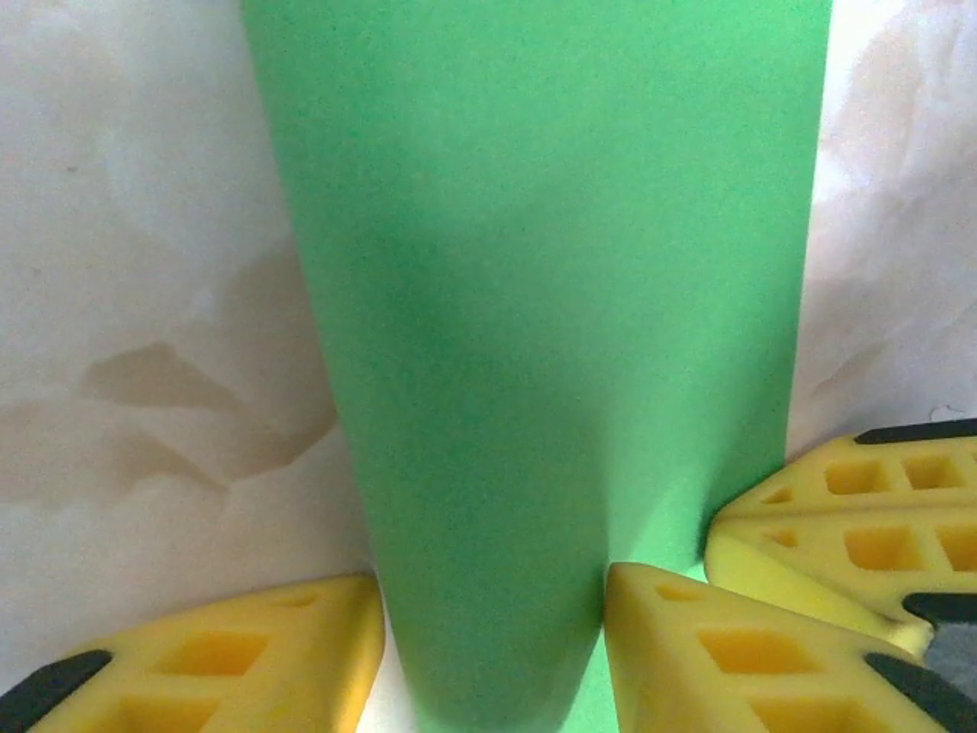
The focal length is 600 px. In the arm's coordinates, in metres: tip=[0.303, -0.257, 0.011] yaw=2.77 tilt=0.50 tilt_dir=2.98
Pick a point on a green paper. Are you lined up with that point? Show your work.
Green paper: pixel (551, 197)
Where the gripper would land: (483, 590)
Offset right in the picture: about 0.009 m
Offset up in the picture: about 0.059 m
Picture right, in the arm's axes = (cos(yaw), sin(yaw)) = (cos(2.77), sin(2.77)) = (-0.932, 0.363)
Picture up, in the arm's axes = (-sin(yaw), cos(yaw)) = (-0.363, -0.932)
Move = offset right * picture right + offset up * picture up = 0.009 * (-0.932, 0.363) + 0.059 * (-0.363, -0.932) = (-0.030, -0.052) m
New position = tip + move = (0.303, -0.257) + (-0.030, -0.052) = (0.273, -0.309) m
Distance to move = sqrt((-0.030)^2 + (-0.052)^2) = 0.060 m
Lined up (within 0.02 m)? 0.060 >= 0.02, so no
